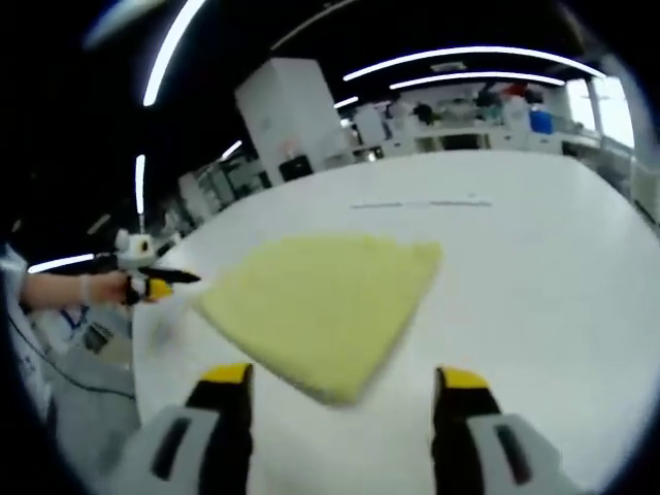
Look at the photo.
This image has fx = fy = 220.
depth of point 353,302 ... 9 inches
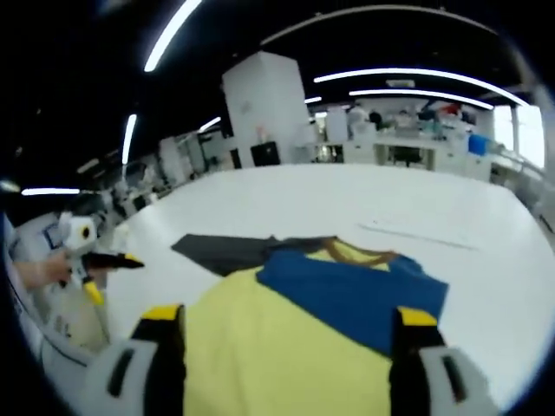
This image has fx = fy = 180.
depth of point 305,311 ... 9 inches
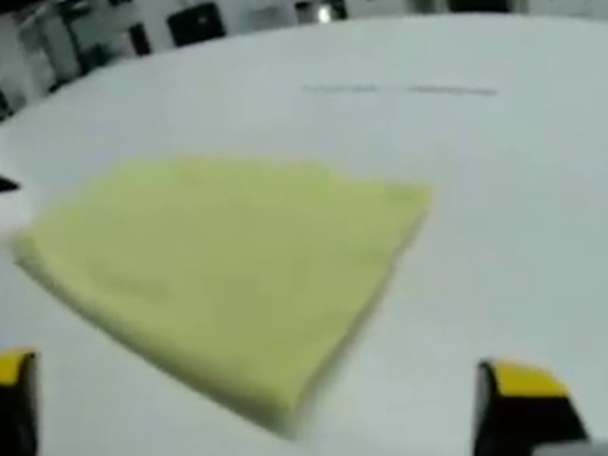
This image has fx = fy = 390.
depth of point 158,108 ... 27 inches
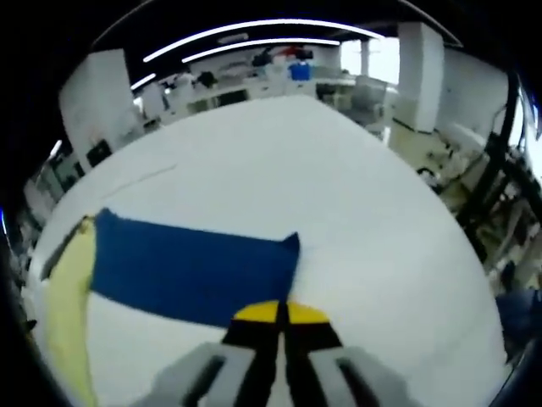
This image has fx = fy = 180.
depth of point 269,253 ... 7 inches
